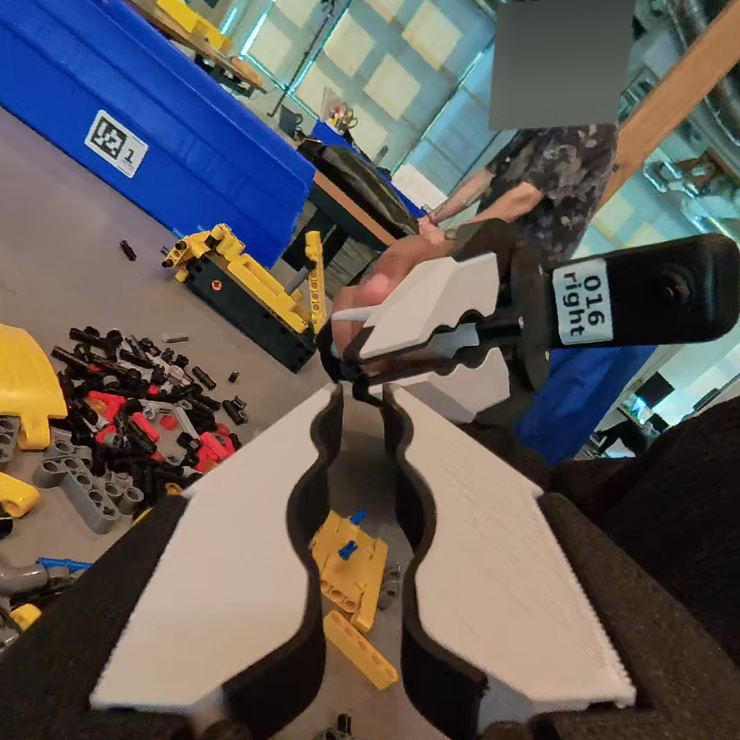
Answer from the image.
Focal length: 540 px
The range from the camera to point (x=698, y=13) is 3.5m.
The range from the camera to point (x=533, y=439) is 1.7m.
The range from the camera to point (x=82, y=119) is 0.5m.
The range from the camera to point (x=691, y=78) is 2.6m.
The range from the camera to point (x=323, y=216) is 1.8m.
